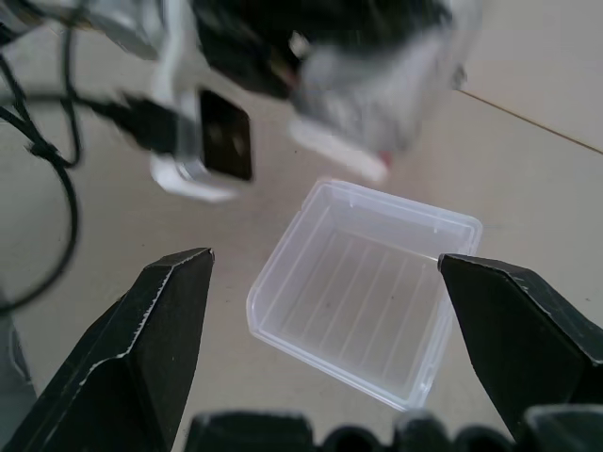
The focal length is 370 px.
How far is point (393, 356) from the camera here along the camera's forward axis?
0.724 feet

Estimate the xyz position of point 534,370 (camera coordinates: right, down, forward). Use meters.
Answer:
(0.043, 0.026, 0.067)

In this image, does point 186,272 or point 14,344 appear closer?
point 186,272

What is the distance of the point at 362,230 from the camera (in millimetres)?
271

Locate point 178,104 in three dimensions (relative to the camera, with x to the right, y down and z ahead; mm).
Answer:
(-48, -49, 151)

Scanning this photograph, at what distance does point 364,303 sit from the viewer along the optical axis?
24.3 cm

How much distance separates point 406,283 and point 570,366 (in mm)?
189

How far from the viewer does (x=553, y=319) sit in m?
0.063

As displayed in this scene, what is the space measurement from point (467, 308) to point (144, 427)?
0.074 meters

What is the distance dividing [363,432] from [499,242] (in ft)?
0.764

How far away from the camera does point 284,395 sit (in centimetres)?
21.8

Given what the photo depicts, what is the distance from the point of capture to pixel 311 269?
0.265 m

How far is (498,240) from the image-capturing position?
0.245 meters

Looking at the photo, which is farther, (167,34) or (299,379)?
(299,379)

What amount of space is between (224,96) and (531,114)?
25.8 cm

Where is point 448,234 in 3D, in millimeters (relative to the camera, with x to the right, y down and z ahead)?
(99, 6, 243)

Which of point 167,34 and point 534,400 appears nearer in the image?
point 534,400

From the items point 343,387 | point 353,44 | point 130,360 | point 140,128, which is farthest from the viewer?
point 343,387

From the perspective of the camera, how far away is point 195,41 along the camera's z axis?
15.3cm

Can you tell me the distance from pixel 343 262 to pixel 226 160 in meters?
0.125

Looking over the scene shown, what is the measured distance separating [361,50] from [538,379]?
0.094 metres

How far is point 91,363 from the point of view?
0.186 ft

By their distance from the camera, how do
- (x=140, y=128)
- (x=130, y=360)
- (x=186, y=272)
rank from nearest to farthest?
1. (x=130, y=360)
2. (x=186, y=272)
3. (x=140, y=128)
